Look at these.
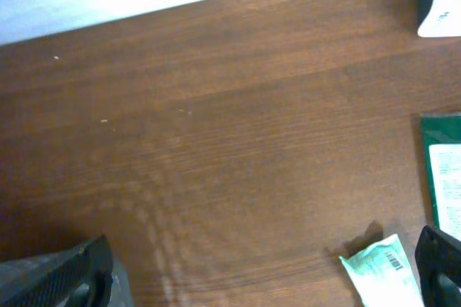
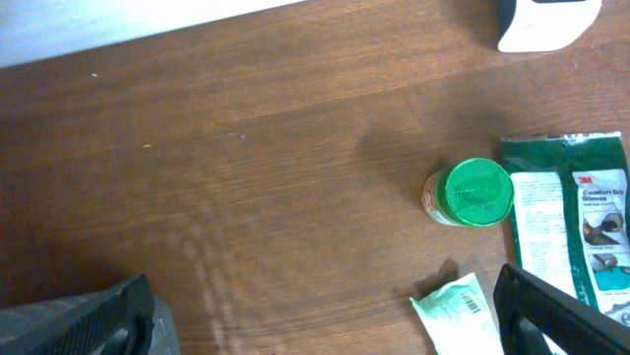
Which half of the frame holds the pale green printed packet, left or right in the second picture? right
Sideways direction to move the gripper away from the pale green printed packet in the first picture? left
